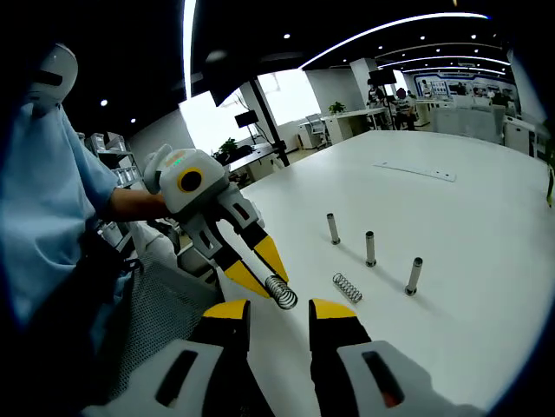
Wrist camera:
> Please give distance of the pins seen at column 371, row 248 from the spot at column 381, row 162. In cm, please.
I get 44.8 cm.
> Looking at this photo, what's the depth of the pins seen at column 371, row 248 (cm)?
22.7 cm, roughly.
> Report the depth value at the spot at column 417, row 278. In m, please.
0.160 m or so.
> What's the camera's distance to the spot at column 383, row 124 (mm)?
Looks like 3208 mm.
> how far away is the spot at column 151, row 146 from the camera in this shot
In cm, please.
The depth is 345.4 cm.
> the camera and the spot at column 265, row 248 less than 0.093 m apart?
No
